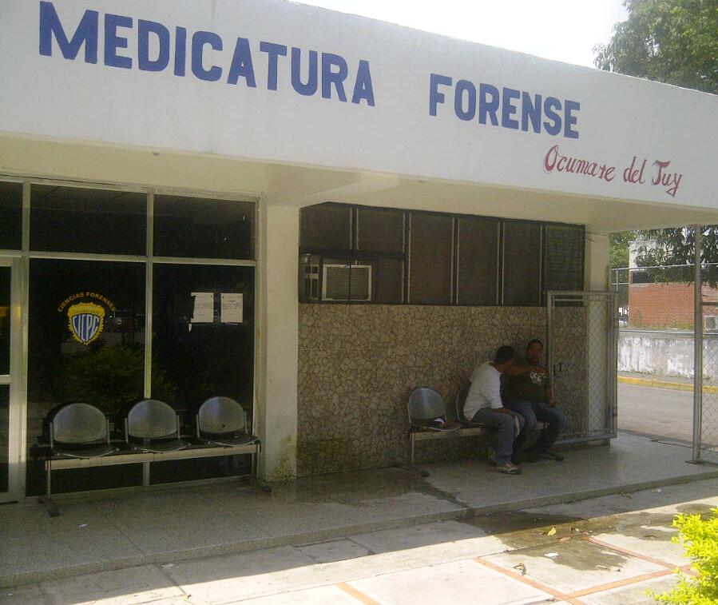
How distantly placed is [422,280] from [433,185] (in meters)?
1.12

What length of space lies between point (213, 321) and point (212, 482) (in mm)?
1624

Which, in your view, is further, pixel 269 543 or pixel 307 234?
pixel 307 234

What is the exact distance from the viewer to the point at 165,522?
6562mm

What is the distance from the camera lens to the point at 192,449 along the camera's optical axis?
7387 millimetres

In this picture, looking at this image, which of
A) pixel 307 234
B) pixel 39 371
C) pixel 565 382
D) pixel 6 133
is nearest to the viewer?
pixel 6 133

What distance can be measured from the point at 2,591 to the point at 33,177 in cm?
353

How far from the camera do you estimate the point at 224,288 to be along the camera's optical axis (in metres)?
7.96

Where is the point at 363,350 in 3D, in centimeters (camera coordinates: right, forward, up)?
(5, 862, -53)

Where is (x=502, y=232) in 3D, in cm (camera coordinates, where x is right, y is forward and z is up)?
(181, 987, 88)

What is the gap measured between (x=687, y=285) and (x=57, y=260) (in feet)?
52.7

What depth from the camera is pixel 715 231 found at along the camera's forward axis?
52.9ft

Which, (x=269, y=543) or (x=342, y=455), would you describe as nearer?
(x=269, y=543)

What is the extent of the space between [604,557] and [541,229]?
5.09m

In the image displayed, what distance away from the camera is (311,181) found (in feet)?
23.4

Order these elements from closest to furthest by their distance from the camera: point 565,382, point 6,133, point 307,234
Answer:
1. point 6,133
2. point 307,234
3. point 565,382

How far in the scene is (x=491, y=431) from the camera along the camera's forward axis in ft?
29.2

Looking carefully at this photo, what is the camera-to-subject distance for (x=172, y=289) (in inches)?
302

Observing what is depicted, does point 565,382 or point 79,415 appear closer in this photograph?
point 79,415

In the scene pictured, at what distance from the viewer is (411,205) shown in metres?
9.05

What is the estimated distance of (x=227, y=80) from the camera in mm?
5758

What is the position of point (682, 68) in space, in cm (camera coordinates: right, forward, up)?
(646, 1564, 467)

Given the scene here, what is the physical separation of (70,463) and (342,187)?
11.0ft
